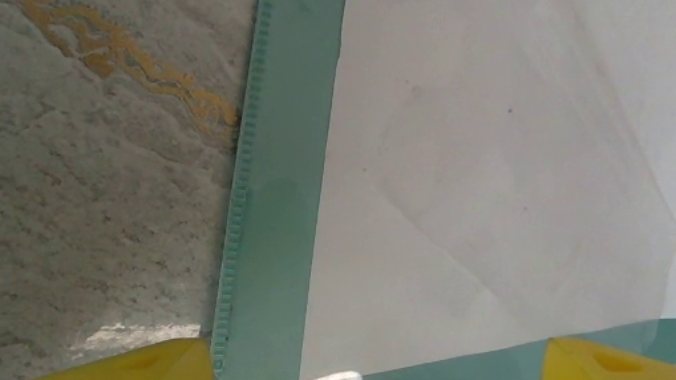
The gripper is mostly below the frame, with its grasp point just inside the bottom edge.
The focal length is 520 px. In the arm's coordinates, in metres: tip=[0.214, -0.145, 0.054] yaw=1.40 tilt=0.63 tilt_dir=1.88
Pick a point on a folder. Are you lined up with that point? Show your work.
Folder: pixel (282, 185)
Where the gripper would land if it went straight down: (284, 289)
Gap right in the picture ≈ 0.001 m
Gap up in the picture ≈ 0.026 m
Picture right, in the arm's axes = (cos(yaw), sin(yaw)) = (cos(1.40), sin(1.40)) = (0.170, 0.985)
Picture up, in the arm's axes = (-sin(yaw), cos(yaw)) = (-0.985, 0.170)
Move = gap right × picture right + gap up × picture up = 0.001 × (0.170, 0.985) + 0.026 × (-0.985, 0.170) = (-0.025, 0.005) m
Target = tip + move = (0.214, -0.145) + (-0.025, 0.005) = (0.189, -0.140) m
Distance to move = √((-0.025)² + 0.005²) = 0.025 m
Lined up (within 0.02 m)? 0.025 ≥ 0.02, so no
